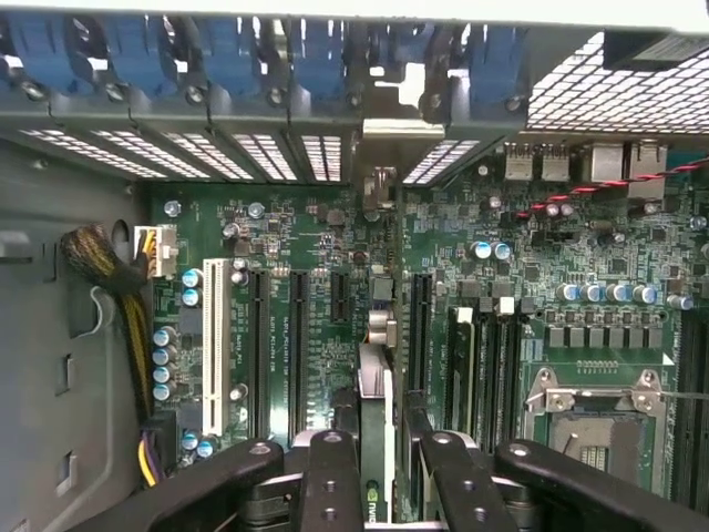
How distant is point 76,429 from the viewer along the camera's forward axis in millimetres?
172

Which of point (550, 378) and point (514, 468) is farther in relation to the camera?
point (550, 378)

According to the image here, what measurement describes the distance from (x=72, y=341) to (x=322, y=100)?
0.446 feet

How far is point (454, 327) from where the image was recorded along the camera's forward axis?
0.216 m

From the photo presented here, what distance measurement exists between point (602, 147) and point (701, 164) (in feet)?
0.207

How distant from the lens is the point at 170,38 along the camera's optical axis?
100 millimetres

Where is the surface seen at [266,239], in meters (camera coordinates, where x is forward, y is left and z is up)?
(0.220, 0.044, 0.016)

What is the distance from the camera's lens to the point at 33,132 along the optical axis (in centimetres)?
12.2

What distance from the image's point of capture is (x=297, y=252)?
0.723ft

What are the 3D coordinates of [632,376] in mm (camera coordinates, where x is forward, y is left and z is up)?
(228, -147, -55)

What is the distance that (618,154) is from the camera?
7.64 inches

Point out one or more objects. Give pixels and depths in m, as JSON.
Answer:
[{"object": "motherboard", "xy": [332, 255], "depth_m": 0.221}]

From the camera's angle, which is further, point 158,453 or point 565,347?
point 565,347

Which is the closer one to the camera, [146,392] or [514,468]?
[514,468]

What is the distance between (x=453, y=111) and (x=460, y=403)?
0.519 feet

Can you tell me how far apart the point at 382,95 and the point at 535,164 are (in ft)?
0.410

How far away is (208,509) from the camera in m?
0.084

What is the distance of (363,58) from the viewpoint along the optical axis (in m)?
0.108
